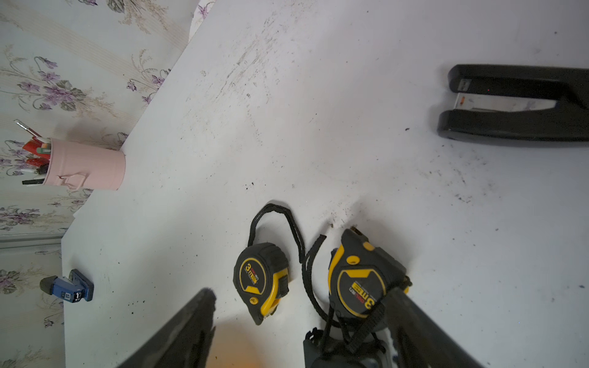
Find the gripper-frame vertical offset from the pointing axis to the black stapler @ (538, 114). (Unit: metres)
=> It's 0.066 m up in the gripper's frame.
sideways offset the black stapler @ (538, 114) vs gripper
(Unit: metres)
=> My estimate is 0.152 m right.
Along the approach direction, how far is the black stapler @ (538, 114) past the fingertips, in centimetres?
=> Something like 7.3 cm.
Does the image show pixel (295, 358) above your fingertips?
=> No.
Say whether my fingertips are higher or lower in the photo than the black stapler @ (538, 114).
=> In the photo, the fingertips appear lower than the black stapler @ (538, 114).
